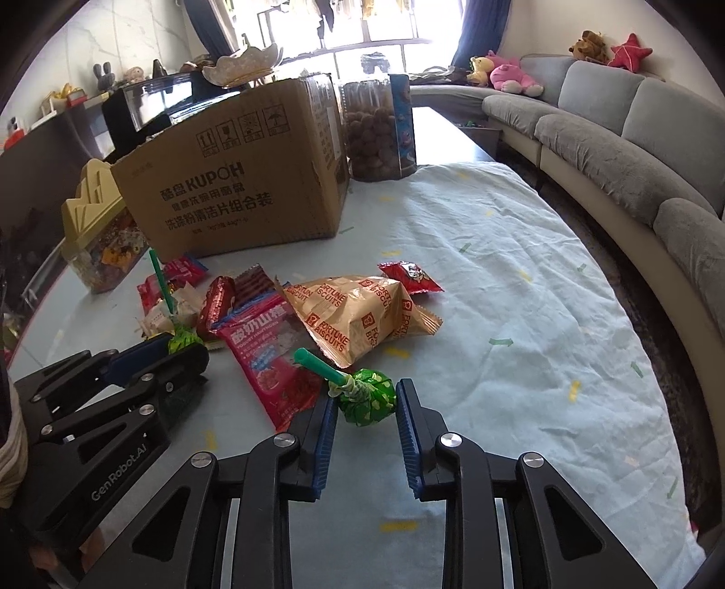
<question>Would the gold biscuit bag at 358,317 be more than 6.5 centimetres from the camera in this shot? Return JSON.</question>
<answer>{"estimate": true}</answer>
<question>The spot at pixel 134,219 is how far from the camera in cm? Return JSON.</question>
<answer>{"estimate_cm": 22.2}</answer>
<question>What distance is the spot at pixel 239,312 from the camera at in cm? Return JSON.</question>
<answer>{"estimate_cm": 16.2}</answer>
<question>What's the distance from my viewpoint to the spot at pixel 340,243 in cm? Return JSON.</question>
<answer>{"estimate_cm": 24.3}</answer>
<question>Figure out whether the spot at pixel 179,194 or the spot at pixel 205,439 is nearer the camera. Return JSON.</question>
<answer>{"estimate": "spot at pixel 205,439"}</answer>
